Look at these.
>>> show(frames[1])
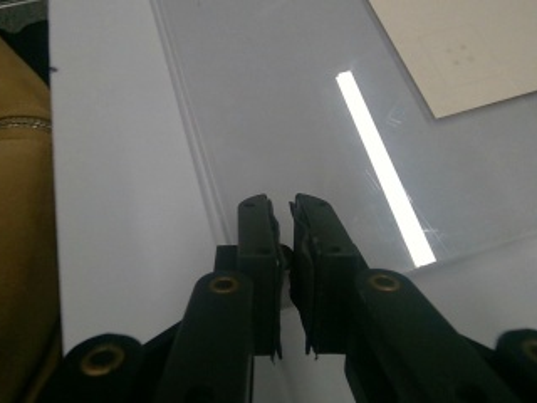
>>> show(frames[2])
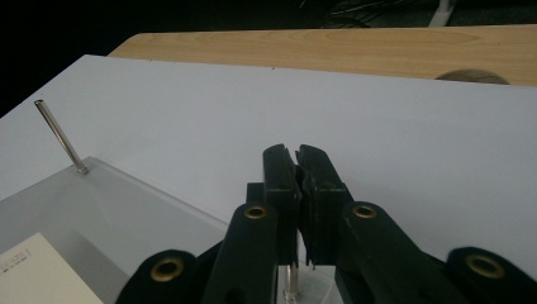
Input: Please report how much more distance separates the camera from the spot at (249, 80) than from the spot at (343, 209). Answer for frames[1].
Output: 2.6 cm.
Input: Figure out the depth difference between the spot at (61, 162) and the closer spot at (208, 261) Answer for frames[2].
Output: 21.2 cm.
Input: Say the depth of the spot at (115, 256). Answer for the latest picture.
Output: 17.8 cm.
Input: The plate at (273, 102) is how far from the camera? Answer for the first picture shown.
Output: 13.4 cm.
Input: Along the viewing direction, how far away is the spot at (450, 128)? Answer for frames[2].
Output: 16.2 cm.
